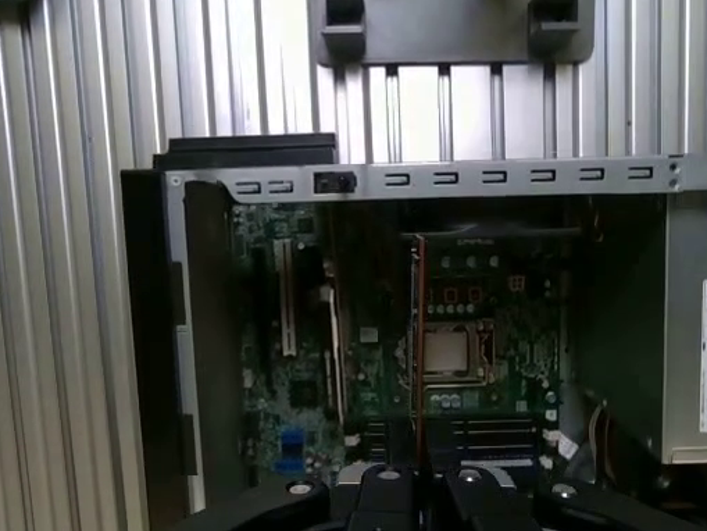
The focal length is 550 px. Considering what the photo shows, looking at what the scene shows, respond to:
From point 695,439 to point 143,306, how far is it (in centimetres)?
28.4

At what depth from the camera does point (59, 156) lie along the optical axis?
0.434 metres

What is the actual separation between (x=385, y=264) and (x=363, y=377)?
0.087m

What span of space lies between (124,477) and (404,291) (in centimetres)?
27.7

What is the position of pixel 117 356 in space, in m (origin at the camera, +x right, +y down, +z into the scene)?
(-0.189, 0.073, 0.444)

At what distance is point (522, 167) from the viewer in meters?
0.247

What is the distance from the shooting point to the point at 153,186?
0.857ft

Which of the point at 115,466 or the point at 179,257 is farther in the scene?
the point at 115,466

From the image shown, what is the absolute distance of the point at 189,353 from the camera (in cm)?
27.4

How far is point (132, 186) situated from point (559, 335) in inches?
12.40

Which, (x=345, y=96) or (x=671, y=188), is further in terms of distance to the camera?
(x=345, y=96)

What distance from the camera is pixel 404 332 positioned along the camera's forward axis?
0.418m

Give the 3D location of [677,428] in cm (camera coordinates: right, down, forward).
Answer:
(16.4, 8.3, 27.0)

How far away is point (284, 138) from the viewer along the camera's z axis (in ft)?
0.942

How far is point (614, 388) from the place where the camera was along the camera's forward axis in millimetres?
331

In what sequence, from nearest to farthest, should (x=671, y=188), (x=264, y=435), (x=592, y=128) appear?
(x=671, y=188) < (x=592, y=128) < (x=264, y=435)

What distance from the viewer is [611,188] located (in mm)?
245

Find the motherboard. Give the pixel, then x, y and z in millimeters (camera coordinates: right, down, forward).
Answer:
(484, 334), at (99, 52, 411)
